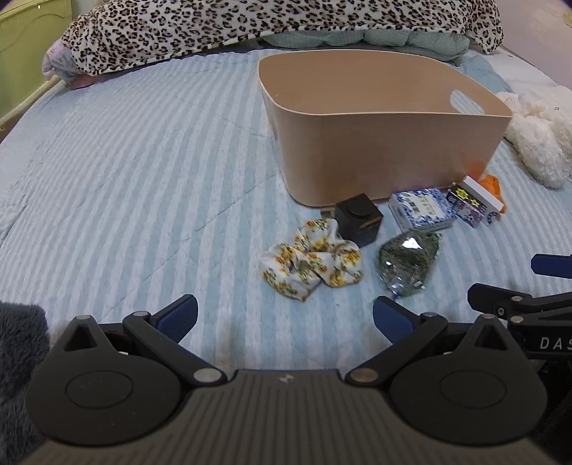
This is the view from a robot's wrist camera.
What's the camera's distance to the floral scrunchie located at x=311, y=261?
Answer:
8.3 inches
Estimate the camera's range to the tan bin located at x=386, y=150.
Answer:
8.5 inches
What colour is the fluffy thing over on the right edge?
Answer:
The fluffy thing is white or cream.
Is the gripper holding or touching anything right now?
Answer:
No, its jaws are open and nothing appears to be held between them.
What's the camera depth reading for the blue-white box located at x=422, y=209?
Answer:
9.6 inches
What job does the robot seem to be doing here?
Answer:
It seems to be tidying up or sorting small items, perhaps by moving them into or out of a bin.
